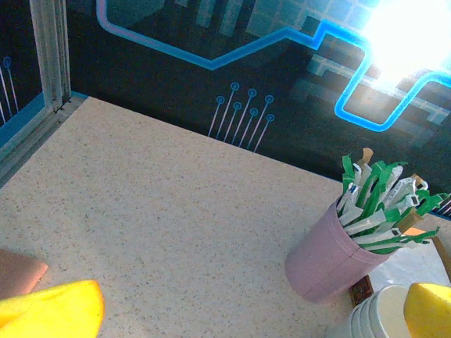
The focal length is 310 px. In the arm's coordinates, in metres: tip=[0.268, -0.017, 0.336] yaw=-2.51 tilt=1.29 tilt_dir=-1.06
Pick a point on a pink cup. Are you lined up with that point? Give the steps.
Pink cup: at (327, 263)
Spot straight below the gripper: below the picture
Gap right in the picture ≈ 0.197 m
Gap up in the picture ≈ 0.183 m
Picture right, in the arm's axes = (cos(yaw), sin(yaw)) = (cos(-2.51), sin(-2.51)) = (-0.807, -0.590)
Picture up, in the arm's axes = (-sin(yaw), cos(yaw)) = (0.590, -0.807)
Move = gap right × picture right + gap up × picture up = 0.197 × (-0.807, -0.590) + 0.183 × (0.590, -0.807) = (-0.051, -0.264) m
New position = tip + move = (0.268, -0.017) + (-0.051, -0.264) = (0.217, -0.281) m
Distance to move = √((-0.051)² + (-0.264)²) = 0.269 m
Lined up (within 0.02 m)? 0.269 ≥ 0.02, so no
